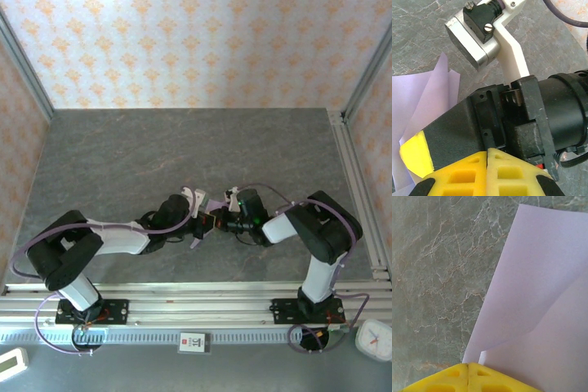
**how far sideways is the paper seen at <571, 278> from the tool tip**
Right: 3.3 centimeters.

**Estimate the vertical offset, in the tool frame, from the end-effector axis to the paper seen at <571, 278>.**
Up: 4.9 centimeters.

